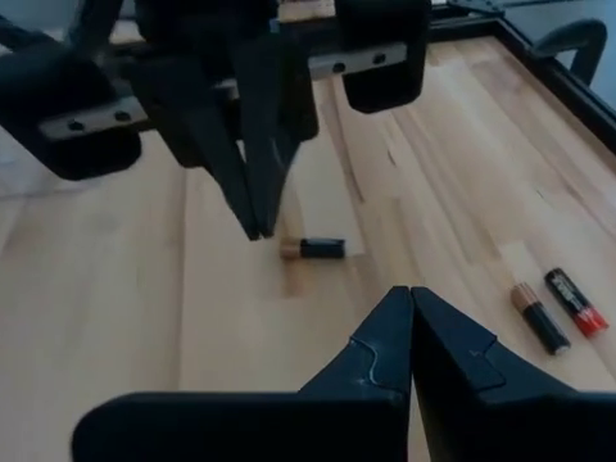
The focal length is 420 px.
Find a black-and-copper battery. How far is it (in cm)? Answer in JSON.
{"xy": [529, 306], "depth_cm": 27.0}
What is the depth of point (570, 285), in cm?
27.7
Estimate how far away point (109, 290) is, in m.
0.296
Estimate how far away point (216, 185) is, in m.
0.366
